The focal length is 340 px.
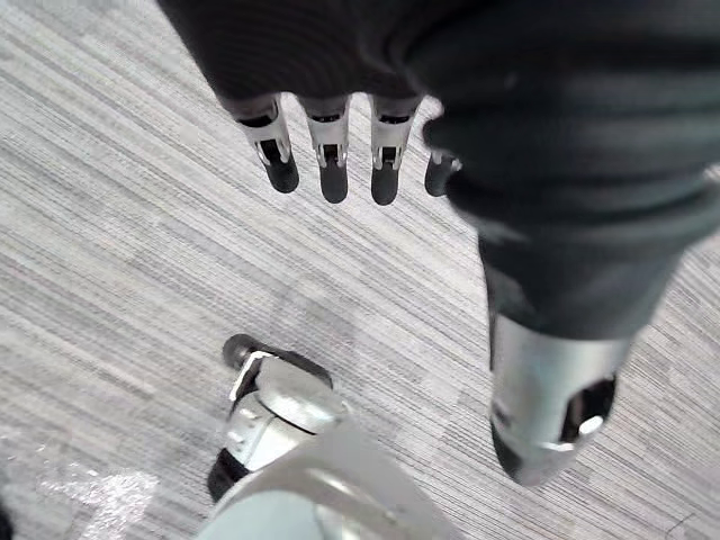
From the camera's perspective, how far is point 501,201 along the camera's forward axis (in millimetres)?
63

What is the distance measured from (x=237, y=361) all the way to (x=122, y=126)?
40.4 cm

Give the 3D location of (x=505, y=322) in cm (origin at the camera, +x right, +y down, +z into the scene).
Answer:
(3.3, 1.0, 8.2)

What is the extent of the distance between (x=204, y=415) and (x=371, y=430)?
0.872ft

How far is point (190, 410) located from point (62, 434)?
17.3 cm

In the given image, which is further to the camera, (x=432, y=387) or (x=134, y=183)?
(x=432, y=387)

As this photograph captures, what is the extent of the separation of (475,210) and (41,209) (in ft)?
2.161

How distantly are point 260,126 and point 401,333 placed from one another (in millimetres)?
513

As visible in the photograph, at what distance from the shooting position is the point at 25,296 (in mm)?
478

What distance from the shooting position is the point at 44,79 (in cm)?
50.5

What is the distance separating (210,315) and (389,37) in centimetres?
54.1

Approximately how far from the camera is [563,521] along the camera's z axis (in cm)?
66.0

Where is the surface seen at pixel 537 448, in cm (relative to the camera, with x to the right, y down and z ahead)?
(4.8, 4.9, 9.9)

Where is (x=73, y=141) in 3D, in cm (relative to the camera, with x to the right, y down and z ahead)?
(-44.5, -20.7, 50.8)

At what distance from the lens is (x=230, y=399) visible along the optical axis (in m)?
0.526

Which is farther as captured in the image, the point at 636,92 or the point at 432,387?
the point at 432,387

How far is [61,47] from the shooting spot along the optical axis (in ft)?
1.684

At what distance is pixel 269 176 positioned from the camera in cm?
16.6

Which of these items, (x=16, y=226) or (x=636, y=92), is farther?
(x=16, y=226)

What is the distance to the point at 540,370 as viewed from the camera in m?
0.083

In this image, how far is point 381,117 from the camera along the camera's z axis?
0.438 ft
